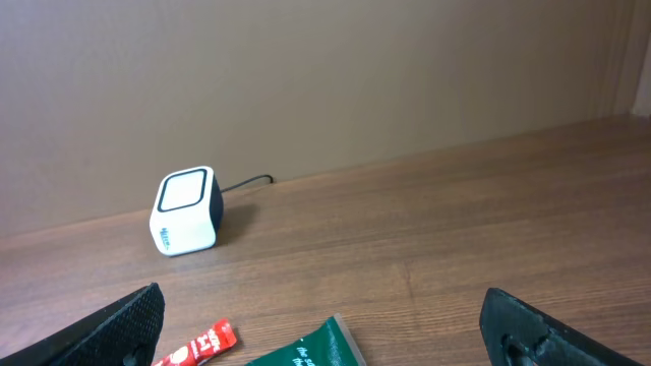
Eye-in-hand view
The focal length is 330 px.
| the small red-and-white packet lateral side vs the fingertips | left |
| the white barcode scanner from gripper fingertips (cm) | 42.3 |
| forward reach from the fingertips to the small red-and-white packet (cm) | 14.8 |
